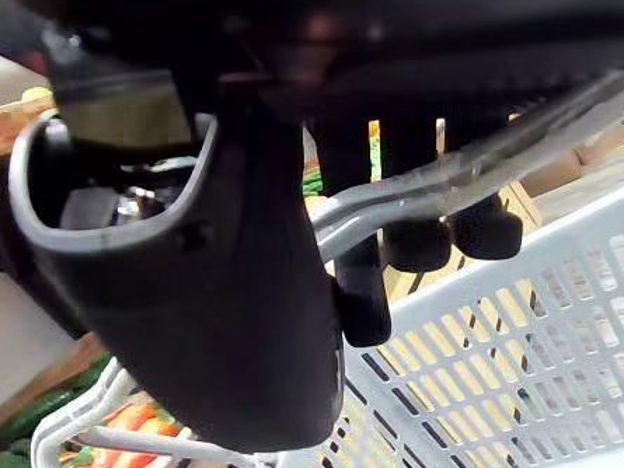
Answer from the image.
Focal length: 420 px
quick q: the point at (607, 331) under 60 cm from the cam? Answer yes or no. yes
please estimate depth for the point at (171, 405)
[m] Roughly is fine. 0.08 m, roughly.
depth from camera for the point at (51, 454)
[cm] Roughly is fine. Depth: 18 cm.
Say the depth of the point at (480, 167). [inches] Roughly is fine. Close to 3 in.
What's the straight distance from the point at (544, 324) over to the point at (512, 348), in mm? Best guess: 30 mm.
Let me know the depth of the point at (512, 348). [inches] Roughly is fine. 11 in or so.
